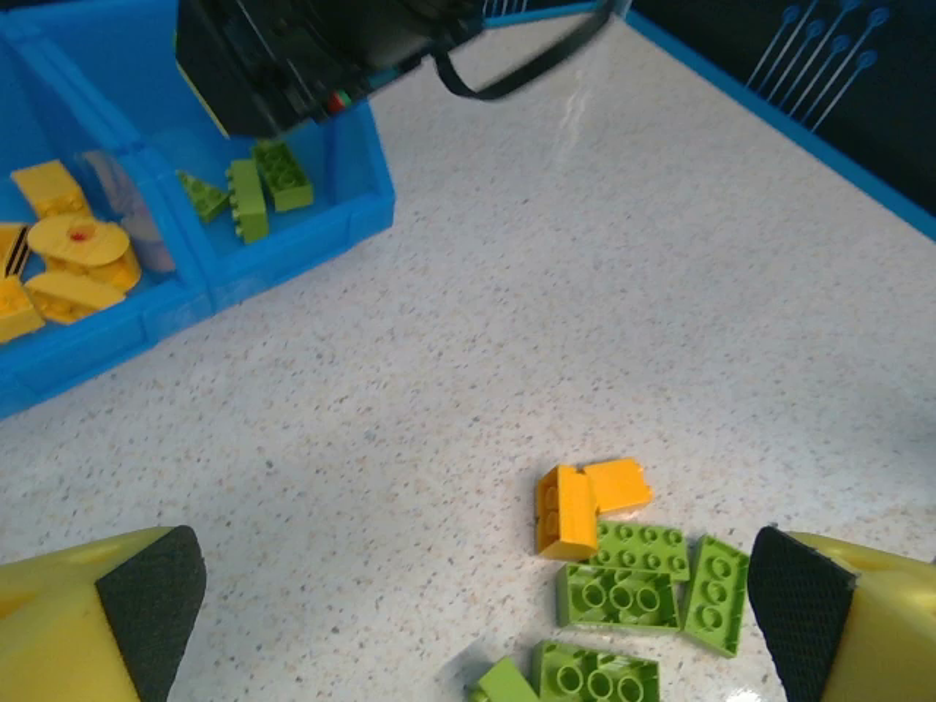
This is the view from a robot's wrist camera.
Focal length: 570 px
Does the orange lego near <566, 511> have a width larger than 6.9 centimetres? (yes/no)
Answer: No.
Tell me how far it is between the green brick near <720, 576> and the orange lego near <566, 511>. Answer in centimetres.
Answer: 11
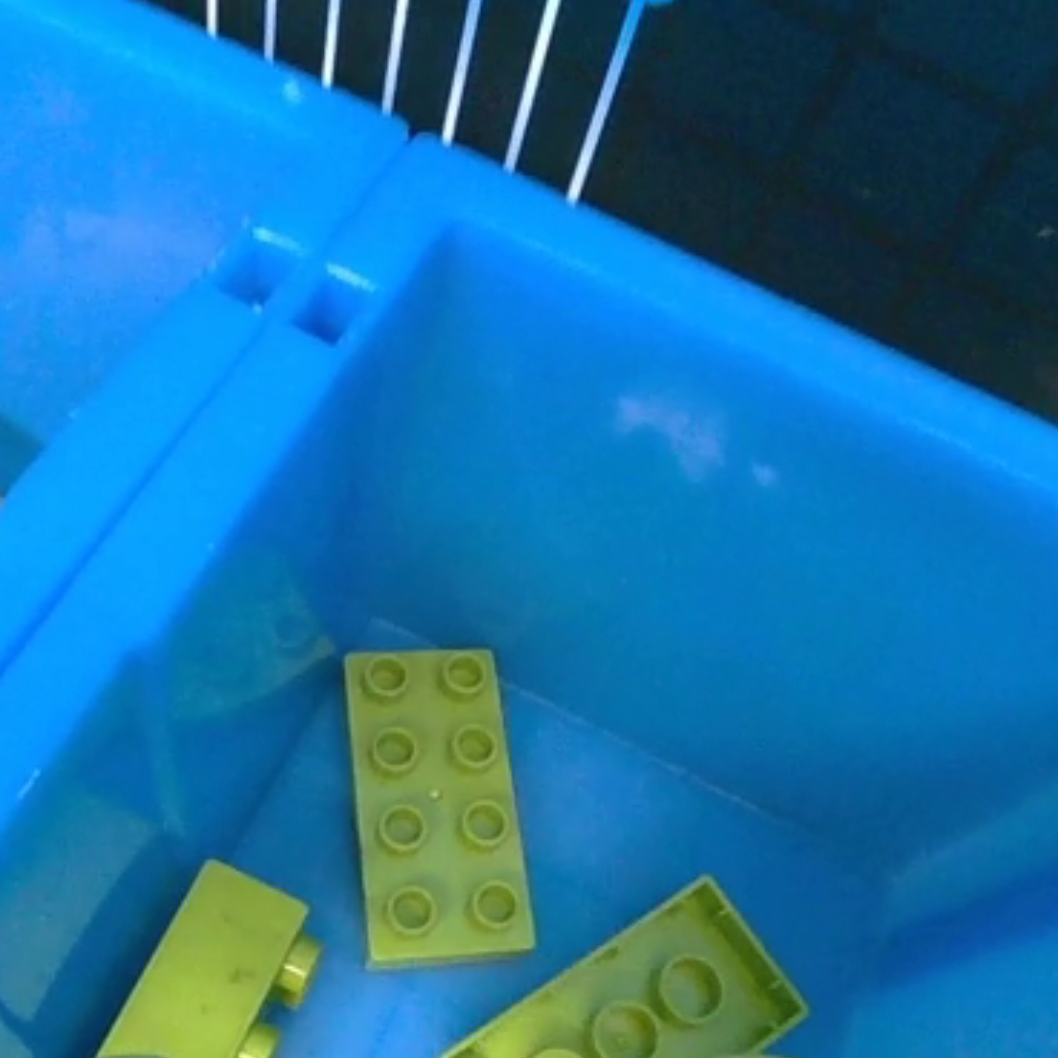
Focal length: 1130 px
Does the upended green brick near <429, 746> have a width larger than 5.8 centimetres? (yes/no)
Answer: No.
